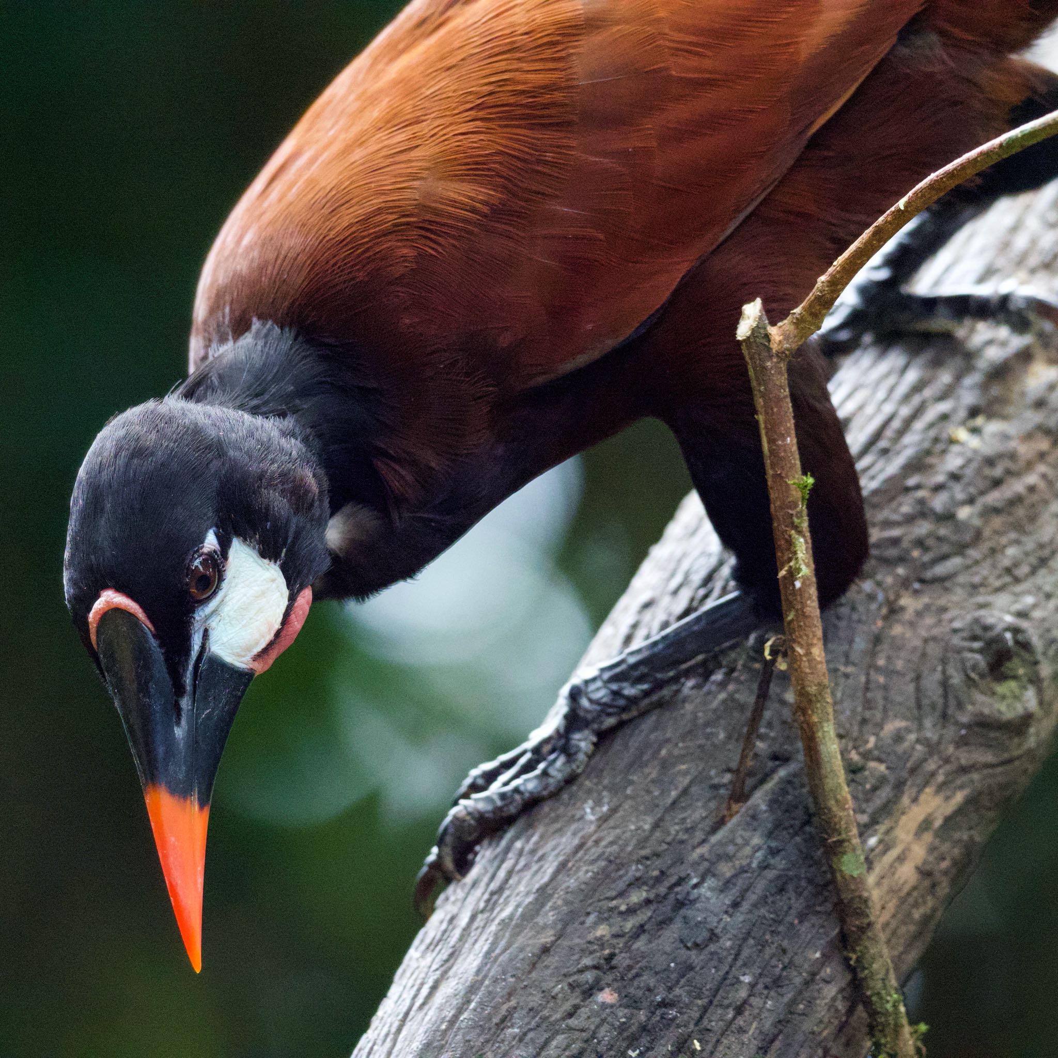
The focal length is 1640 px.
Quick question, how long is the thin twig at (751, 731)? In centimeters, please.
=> 3.5 centimeters
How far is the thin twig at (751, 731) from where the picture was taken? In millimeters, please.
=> 300 millimeters
